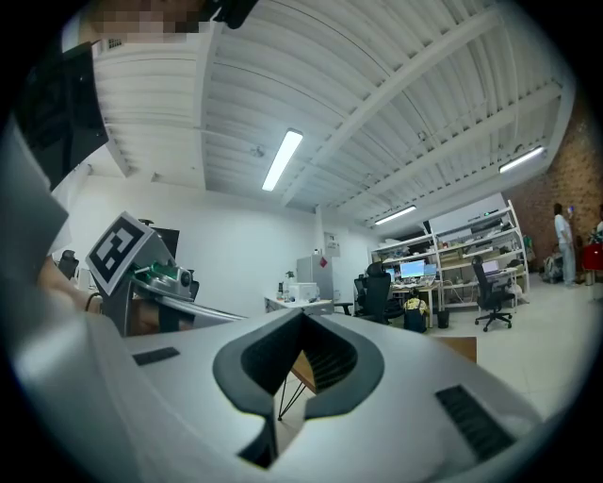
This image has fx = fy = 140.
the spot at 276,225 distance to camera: 3.02 m
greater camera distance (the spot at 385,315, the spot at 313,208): the spot at 313,208
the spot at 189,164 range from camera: 1.96 m
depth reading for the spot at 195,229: 2.21 m
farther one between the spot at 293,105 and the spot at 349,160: the spot at 349,160
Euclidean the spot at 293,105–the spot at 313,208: 2.58 m
